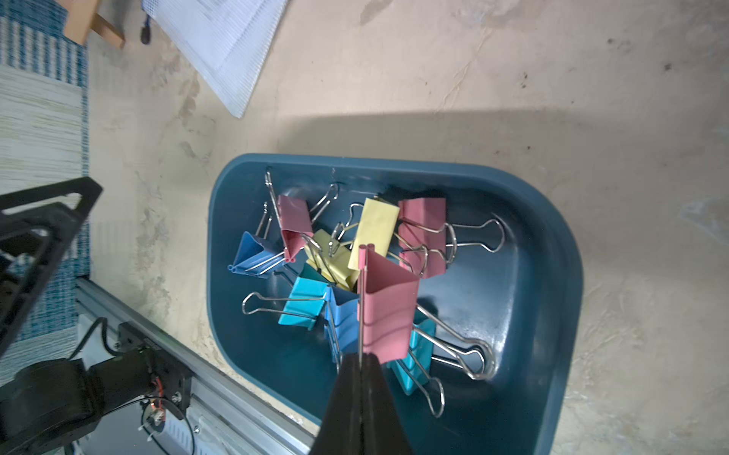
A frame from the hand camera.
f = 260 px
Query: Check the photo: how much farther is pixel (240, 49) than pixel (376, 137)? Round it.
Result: 6 centimetres
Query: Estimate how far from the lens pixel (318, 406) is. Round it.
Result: 18 centimetres
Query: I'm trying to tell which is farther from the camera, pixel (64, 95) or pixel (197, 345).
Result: pixel (64, 95)
